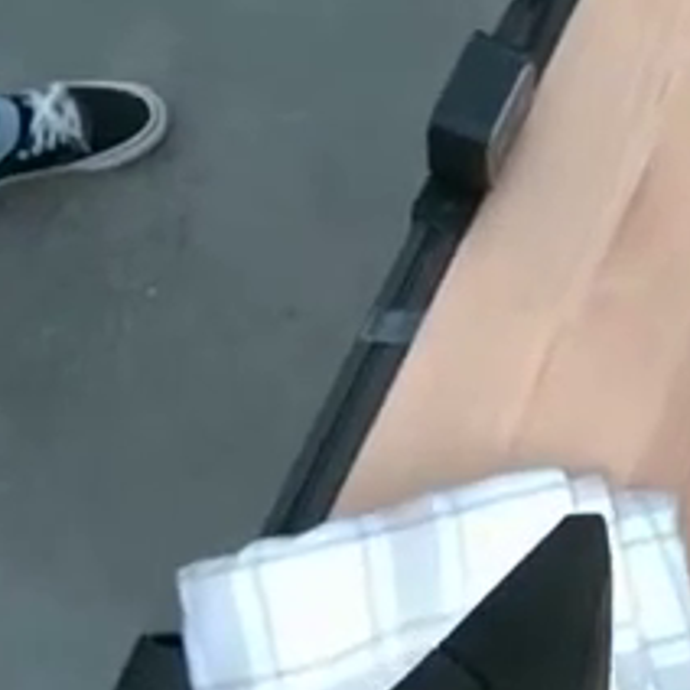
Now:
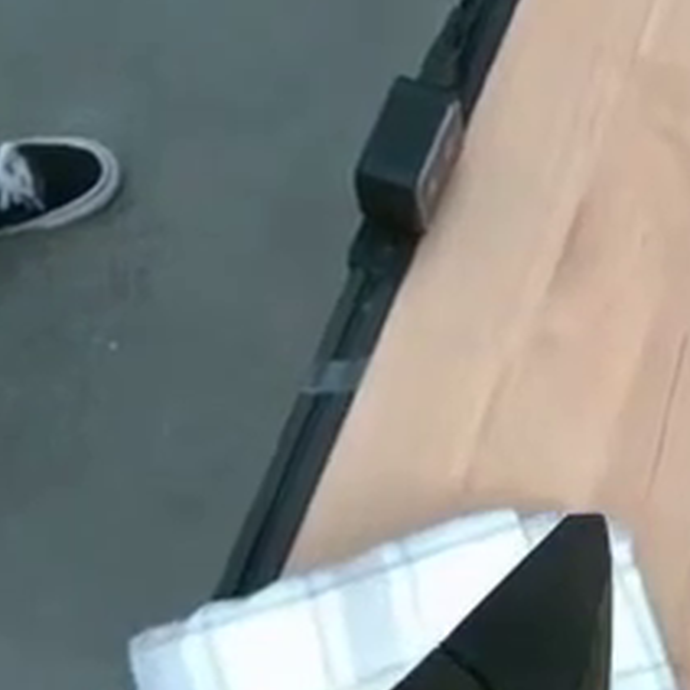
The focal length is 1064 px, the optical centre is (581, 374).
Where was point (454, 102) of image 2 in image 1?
[527, 63]
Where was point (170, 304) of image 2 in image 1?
[210, 253]
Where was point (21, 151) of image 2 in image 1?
[70, 92]
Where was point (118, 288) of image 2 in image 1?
[160, 234]
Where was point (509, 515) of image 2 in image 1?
[556, 475]
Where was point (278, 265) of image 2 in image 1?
[318, 221]
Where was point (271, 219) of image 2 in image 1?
[315, 175]
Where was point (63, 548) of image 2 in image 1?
[91, 488]
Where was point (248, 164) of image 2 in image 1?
[295, 119]
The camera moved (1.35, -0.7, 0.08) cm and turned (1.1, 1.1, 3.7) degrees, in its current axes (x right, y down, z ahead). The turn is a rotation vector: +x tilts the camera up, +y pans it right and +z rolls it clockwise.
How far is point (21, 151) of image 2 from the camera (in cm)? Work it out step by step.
In image 1: (70, 92)
Lens distortion: small
Corrected for the turn = (70, 92) rotated by (-1.1, -1.1, -3.7) degrees = (30, 145)
Shift in x = 30 - 21 = 9 px, too small to triangulate
Depth: about 120.5 cm
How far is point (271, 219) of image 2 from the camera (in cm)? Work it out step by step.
In image 1: (315, 175)
Lens distortion: small
Corrected for the turn = (315, 175) rotated by (-1.1, -1.1, -3.7) degrees = (282, 213)
Shift in x = 282 - 271 = 11 px
Pixels from centre = 282 - 581 = -299 px
Depth = (focal length * move right - pixels from centre * move ahead) / shift = (1064 * 1.35 - (-299) * 0.08) / 11 = (1436.4 - (-23.92)) / 11 = 1460.32 / 11 = 132.8 cm
